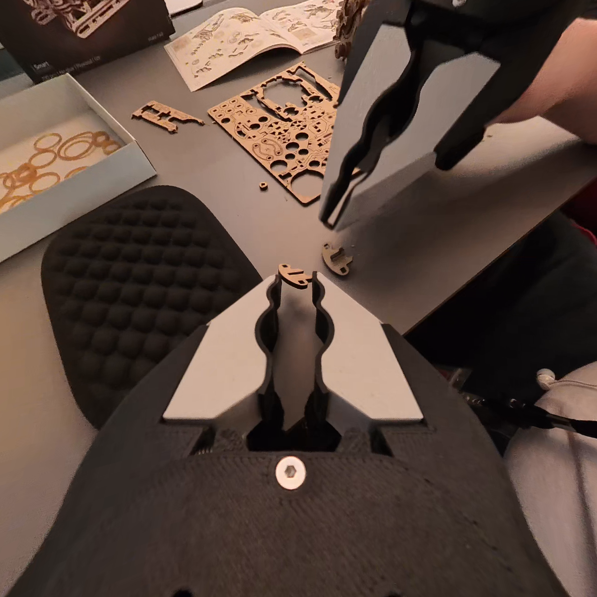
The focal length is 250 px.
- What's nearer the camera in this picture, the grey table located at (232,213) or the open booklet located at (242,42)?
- That would be the grey table.
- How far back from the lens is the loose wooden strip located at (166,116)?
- I'd say 28.2 cm.
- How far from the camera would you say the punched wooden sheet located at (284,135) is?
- Somewhere near 24.9 cm.
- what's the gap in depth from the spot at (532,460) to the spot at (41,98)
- Approximately 8.6 cm.
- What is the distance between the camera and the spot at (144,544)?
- Roughly 4.2 cm from the viewpoint.
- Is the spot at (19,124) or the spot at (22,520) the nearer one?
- The spot at (22,520) sits closer.
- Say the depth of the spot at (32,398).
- 15.6 cm or so.
